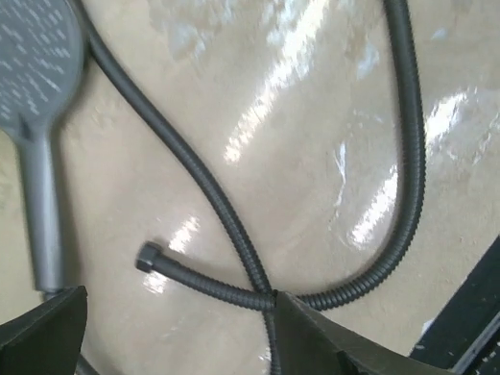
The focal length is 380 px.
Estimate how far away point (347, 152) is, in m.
0.268
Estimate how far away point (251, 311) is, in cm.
29.4
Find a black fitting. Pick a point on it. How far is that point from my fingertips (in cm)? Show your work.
Where the fingertips would meet: pixel (178, 295), depth: about 14.8 cm
Black fitting: pixel (151, 250), depth: about 28.3 cm
Ahead = object depth - fingertip depth = 28.3 - 14.8 = 13.5 cm
Right of the fingertips: about -2.8 cm
Down from the fingertips: about -1.2 cm
Total distance = sqrt(ahead^2 + right^2 + down^2) = sqrt(13.5^2 + (-2.8)^2 + (-1.2)^2) = 13.8 cm
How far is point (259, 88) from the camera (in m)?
0.275
